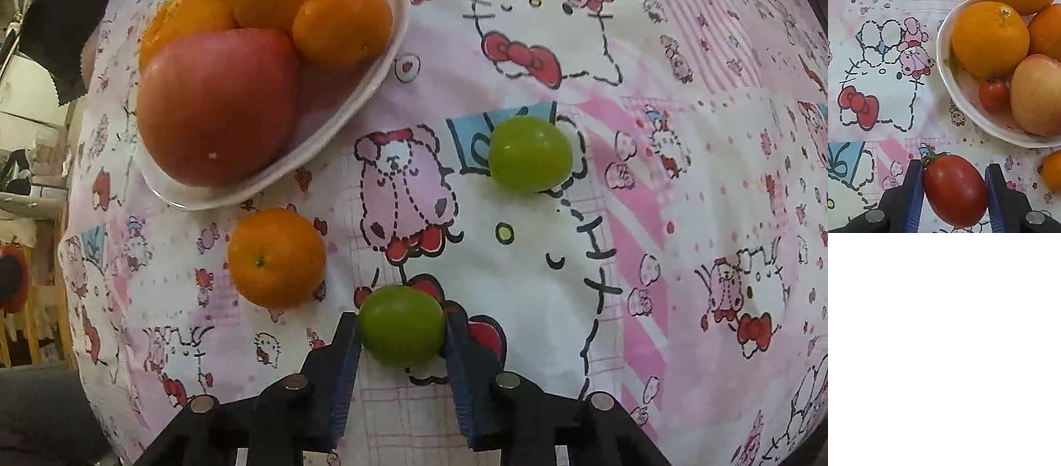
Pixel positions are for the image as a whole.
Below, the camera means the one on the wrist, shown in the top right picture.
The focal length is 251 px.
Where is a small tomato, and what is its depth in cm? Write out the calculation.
Position in the image: (994, 96)
Opposite edges: (992, 81), (996, 113)
Size in pixels = √((996 - 992)² + (113 - 81)²) = 32 px
True size ≈ 3.2 cm
Distance from the camera = focal length · true size / size in pixels = 251 · 3.2 / 32 = 25.1 cm
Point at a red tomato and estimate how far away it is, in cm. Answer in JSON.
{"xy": [955, 189], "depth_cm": 10.5}
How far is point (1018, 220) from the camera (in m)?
0.081
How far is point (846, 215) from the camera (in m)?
0.192
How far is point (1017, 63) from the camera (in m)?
0.236
